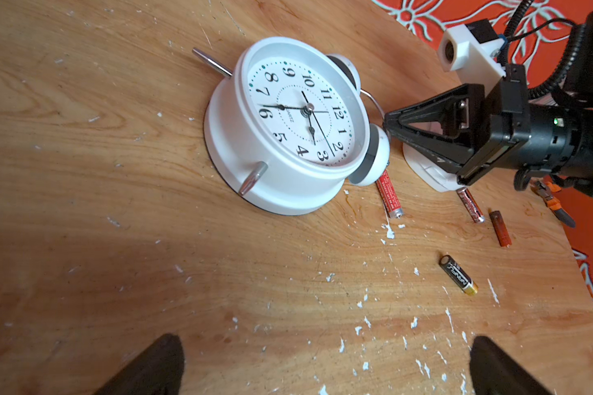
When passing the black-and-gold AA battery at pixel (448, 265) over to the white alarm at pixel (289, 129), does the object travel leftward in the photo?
yes
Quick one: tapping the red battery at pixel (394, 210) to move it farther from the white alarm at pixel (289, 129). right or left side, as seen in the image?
left
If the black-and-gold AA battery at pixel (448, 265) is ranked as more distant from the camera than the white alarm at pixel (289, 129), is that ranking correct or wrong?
correct
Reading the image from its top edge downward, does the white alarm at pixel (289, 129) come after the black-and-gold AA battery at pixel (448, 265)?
no
